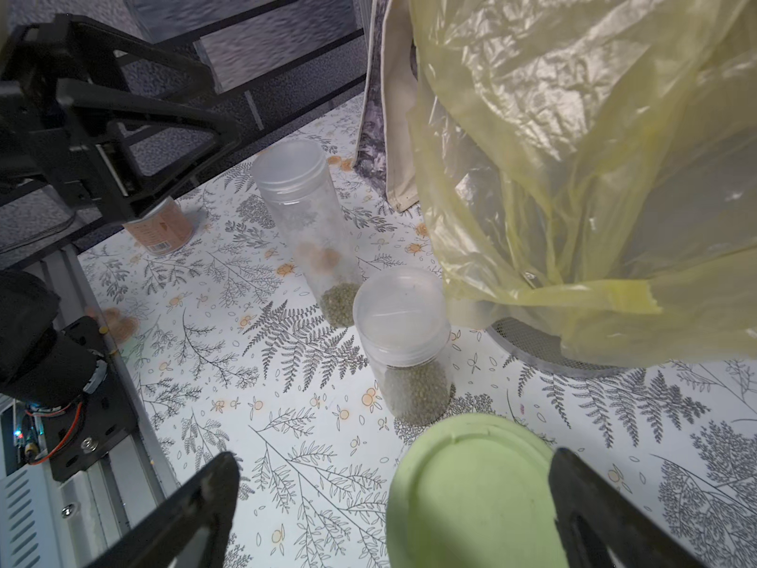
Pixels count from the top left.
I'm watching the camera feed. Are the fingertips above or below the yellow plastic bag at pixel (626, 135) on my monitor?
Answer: Below.
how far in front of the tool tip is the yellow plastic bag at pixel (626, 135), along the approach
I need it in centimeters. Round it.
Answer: 5 cm.
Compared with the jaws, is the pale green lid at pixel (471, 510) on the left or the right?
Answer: Right.
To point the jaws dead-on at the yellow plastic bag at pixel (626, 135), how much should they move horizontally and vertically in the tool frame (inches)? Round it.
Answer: 3 in right and 3 in up.
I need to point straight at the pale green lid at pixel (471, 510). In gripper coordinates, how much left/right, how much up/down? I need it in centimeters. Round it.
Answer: 3 cm right and 5 cm down.
